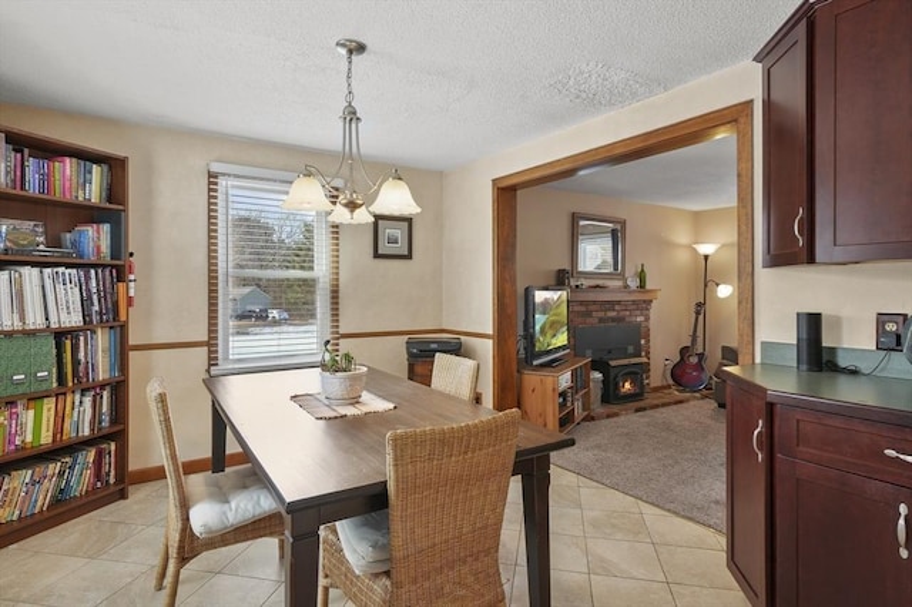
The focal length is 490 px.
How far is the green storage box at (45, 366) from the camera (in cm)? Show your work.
Edge pixels: (42, 333), (44, 390)
True span ≈ 30.9 cm
Apparent span = √((44 − 42)² + (390 − 333)²) = 57 px
Distance from the camera = focal length × true span ÷ apparent span = 490 × 30.9 ÷ 57 = 265.6 cm
